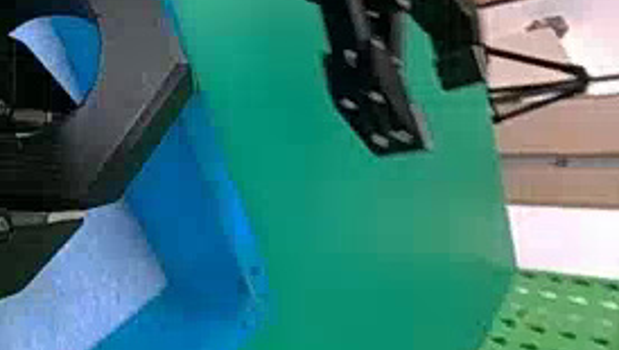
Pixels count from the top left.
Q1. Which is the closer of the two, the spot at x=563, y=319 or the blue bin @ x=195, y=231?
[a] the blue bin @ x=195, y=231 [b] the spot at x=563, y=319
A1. [a]

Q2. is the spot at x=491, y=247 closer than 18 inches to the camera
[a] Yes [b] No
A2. [b]

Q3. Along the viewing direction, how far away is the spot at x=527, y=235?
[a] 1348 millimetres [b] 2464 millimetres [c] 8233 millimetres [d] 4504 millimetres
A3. [a]

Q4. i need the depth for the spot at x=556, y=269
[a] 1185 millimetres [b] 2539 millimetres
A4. [a]

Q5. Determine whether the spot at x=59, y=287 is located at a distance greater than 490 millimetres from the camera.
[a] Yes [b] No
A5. [b]

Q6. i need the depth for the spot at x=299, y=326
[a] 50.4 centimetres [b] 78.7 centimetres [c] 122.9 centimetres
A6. [a]

